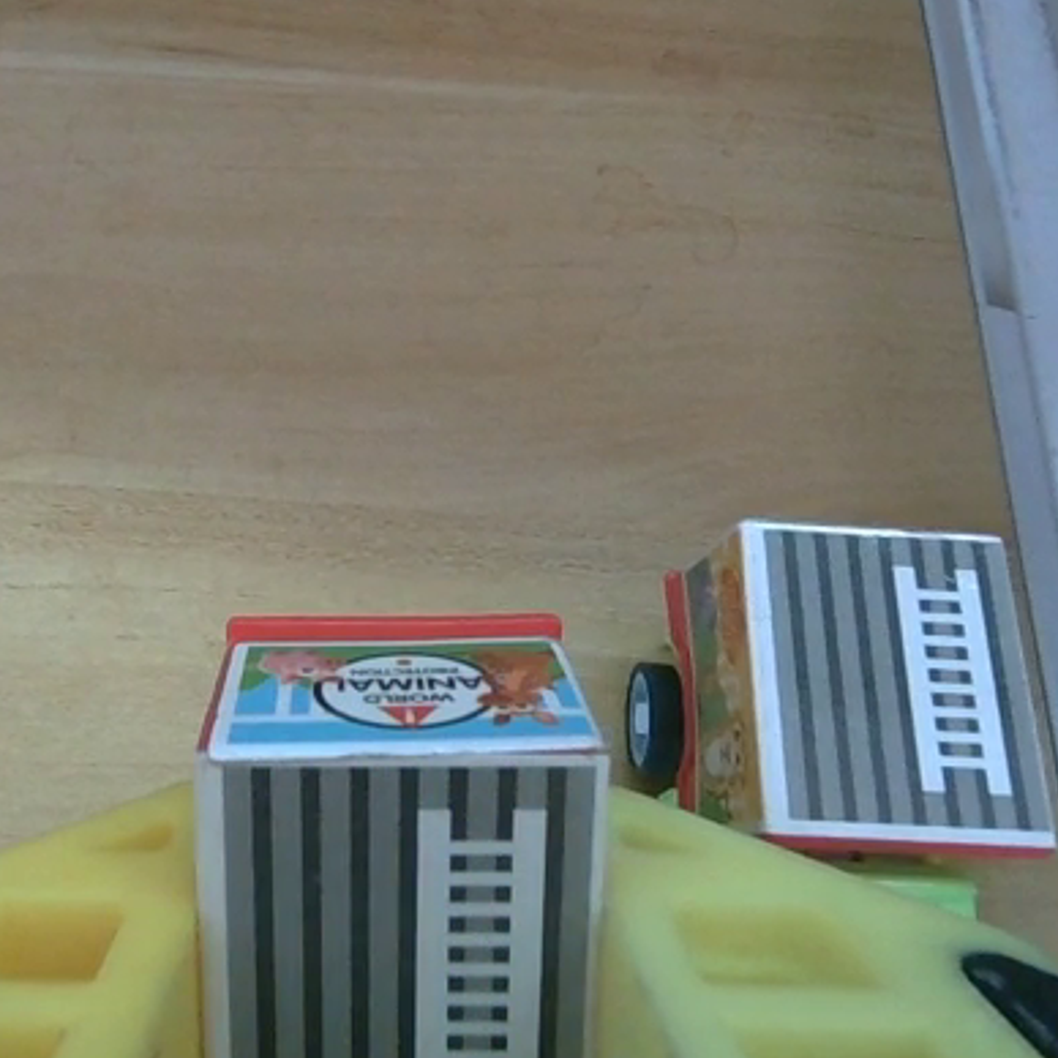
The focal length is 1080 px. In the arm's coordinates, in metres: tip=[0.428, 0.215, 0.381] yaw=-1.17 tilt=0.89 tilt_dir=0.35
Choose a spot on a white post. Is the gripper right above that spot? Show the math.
White post: pixel (1045, 478)
Spot straight below the gripper: (400, 832)
Gap right in the image: about 0.075 m
Gap up in the image: about 0.040 m
Image right, in the arm's axes = (cos(yaw), sin(yaw)) = (cos(-1.17), sin(-1.17)) = (0.390, -0.921)
Image up, in the arm's axes = (-sin(yaw), cos(yaw)) = (0.921, 0.390)
Move = gap right * image right + gap up * image up = 0.075 * (0.390, -0.921) + 0.040 * (0.921, 0.390) = (0.066, -0.053) m
Goal = tip + move = (0.428, 0.215) + (0.066, -0.053) = (0.494, 0.162) m
Distance to move = sqrt(0.066^2 + (-0.053)^2) = 0.085 m
Lined up (within 0.02 m)? 0.085 >= 0.02, so no
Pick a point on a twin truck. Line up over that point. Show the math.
Twin truck: pixel (882, 683)
Spot straight below the gripper: (400, 832)
Gap right in the image: about 0.042 m
Gap up in the image: about 0.013 m
Image right, in the arm's axes = (cos(yaw), sin(yaw)) = (cos(-1.17), sin(-1.17)) = (0.390, -0.921)
Image up, in the arm's axes = (-sin(yaw), cos(yaw)) = (0.921, 0.390)
Move = gap right * image right + gap up * image up = 0.042 * (0.390, -0.921) + 0.013 * (0.921, 0.390) = (0.028, -0.034) m
Goal = tip + move = (0.428, 0.215) + (0.028, -0.034) = (0.456, 0.181) m
Distance to move = sqrt(0.028^2 + (-0.034)^2) = 0.044 m
Lined up before the move (within 0.02 m)? 0.044 >= 0.02, so no
